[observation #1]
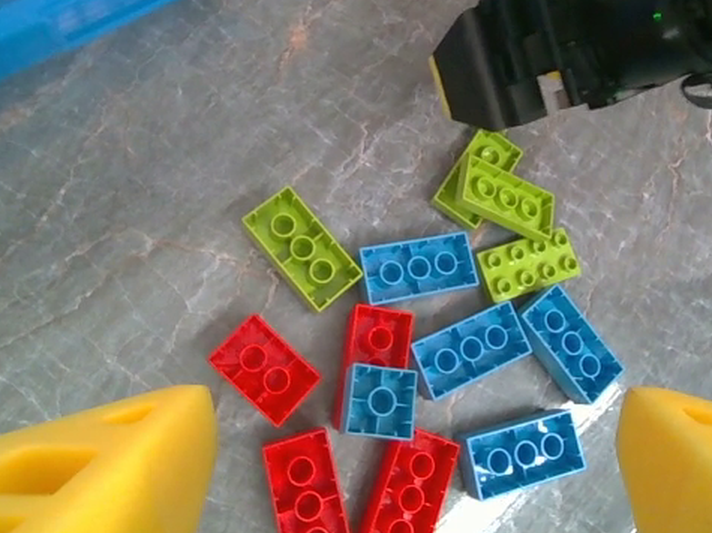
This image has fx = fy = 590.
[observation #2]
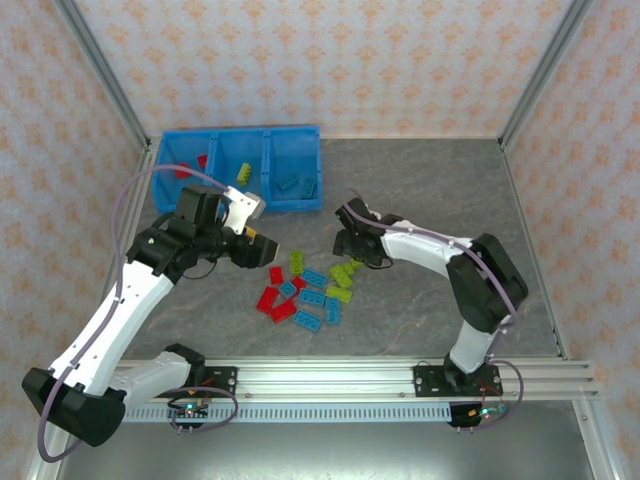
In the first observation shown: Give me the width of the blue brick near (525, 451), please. 3.4 cm
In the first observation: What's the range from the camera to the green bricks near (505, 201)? 36.4 cm
